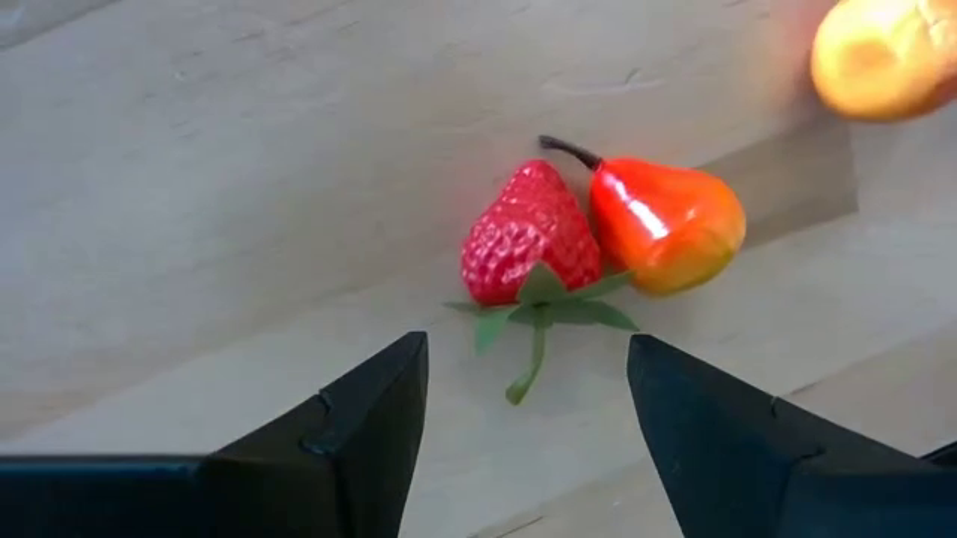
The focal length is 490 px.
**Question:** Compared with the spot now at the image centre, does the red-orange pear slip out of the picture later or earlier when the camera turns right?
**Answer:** Later

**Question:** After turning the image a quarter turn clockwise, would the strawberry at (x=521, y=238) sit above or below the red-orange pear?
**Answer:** Above

